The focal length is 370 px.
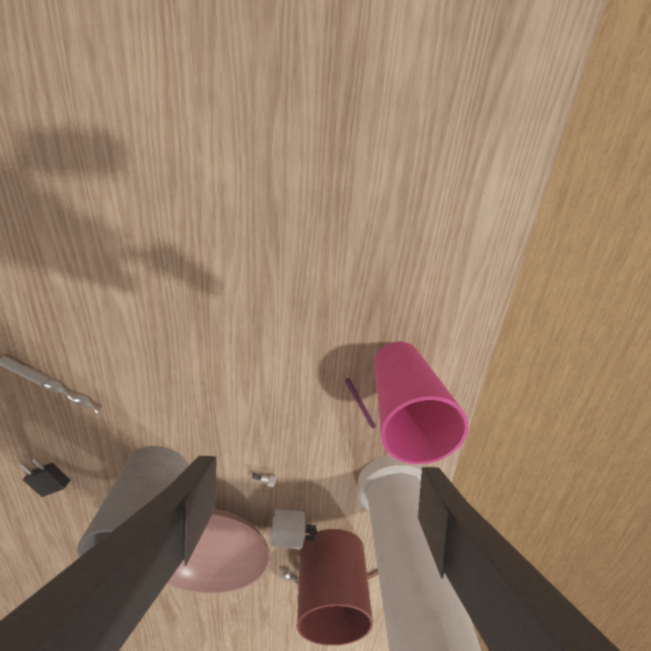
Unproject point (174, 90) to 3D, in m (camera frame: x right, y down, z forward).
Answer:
(-0.113, -0.176, 0.274)

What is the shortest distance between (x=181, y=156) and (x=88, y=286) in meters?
0.151

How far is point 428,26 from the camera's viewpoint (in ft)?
0.856

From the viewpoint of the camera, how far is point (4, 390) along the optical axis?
0.385 m

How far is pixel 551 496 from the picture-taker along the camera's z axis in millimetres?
1704

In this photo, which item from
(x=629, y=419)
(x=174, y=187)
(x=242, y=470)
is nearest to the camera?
(x=174, y=187)

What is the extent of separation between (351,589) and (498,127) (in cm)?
50.1

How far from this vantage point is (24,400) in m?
0.392

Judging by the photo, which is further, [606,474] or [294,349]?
[606,474]

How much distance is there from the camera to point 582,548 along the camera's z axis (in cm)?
187.8

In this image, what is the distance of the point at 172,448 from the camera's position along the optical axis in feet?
1.398

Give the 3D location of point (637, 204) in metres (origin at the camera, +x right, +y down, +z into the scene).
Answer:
(0.968, -0.377, 1.133)

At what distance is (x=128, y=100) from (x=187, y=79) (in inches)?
1.91

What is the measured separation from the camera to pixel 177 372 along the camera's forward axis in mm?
381

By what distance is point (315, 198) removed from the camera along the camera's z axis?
310 millimetres

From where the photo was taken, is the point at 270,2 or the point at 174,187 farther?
the point at 174,187

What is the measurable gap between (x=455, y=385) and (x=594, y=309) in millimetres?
1209
